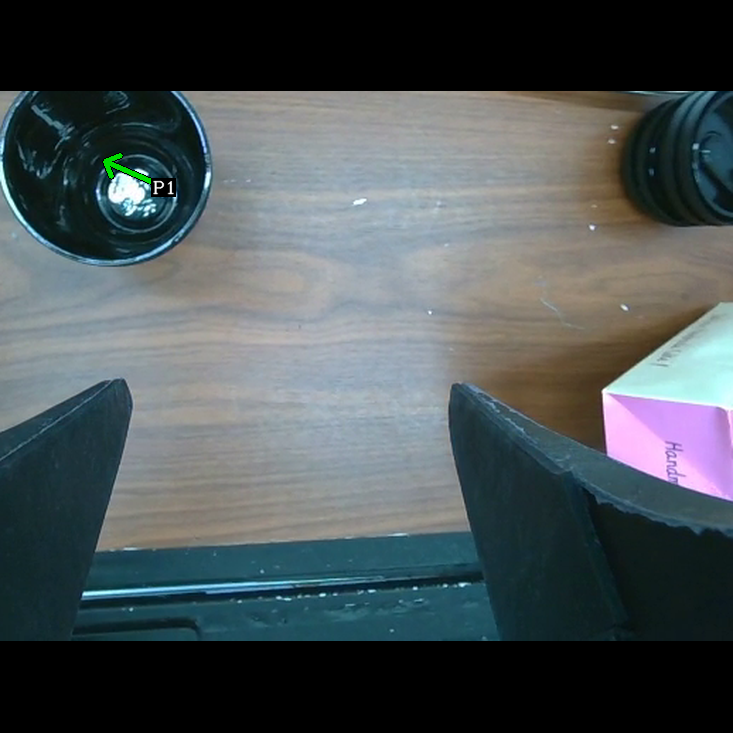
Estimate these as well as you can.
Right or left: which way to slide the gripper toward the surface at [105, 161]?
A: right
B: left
B
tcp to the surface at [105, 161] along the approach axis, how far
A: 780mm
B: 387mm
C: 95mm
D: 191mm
D
